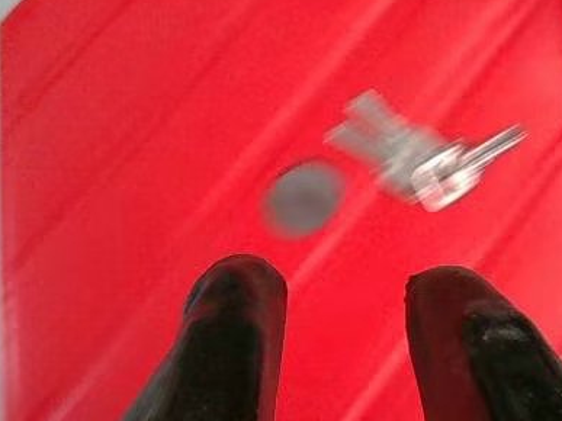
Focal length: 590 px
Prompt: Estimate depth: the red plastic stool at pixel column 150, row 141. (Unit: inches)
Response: In camera coordinates, the red plastic stool at pixel column 150, row 141 has a depth of 10.7 inches.

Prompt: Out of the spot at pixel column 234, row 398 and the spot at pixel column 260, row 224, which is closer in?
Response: Measured from the camera, the closer of the spot at pixel column 234, row 398 and the spot at pixel column 260, row 224 is the spot at pixel column 234, row 398.

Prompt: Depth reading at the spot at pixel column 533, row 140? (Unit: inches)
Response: From the viewpoint of this photo, the spot at pixel column 533, row 140 is 10.4 inches away.

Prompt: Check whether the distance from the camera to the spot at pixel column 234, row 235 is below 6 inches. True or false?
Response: false

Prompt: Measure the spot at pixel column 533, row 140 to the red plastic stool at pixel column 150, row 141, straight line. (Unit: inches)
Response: distance from the spot at pixel column 533, row 140 to the red plastic stool at pixel column 150, row 141 is roughly 6.9 inches

